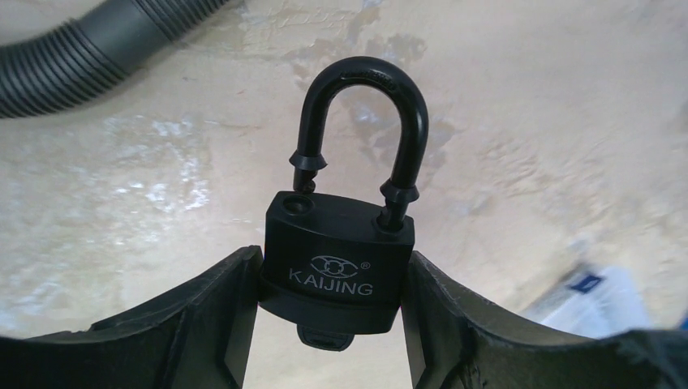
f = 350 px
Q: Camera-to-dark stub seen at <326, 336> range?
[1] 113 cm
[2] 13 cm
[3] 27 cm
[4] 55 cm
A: [2]
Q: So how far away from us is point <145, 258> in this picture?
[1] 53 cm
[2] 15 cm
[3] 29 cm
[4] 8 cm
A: [3]
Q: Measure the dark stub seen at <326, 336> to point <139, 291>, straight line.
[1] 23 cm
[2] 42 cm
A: [1]
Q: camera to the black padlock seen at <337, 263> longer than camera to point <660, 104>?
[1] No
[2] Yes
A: [1]
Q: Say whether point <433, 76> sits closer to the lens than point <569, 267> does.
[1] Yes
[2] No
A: [1]
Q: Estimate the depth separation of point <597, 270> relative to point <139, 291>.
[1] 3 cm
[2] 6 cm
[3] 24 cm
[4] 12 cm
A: [4]
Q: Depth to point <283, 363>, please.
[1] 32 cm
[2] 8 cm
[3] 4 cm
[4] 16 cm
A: [1]
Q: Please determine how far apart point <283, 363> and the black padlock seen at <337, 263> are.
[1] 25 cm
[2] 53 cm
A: [1]
